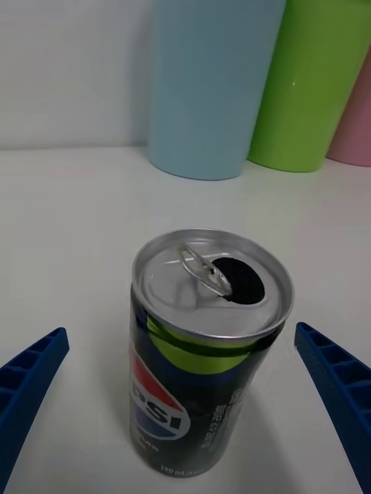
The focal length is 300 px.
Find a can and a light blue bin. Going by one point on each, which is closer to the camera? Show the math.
Can: at (199, 321), depth ≈ 8.4 cm
Light blue bin: at (209, 76), depth ≈ 34.3 cm
Depths: 8.4 < 34.3
Closer: can
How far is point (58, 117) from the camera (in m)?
0.440
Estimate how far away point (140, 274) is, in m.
0.097
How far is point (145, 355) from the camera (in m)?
0.096
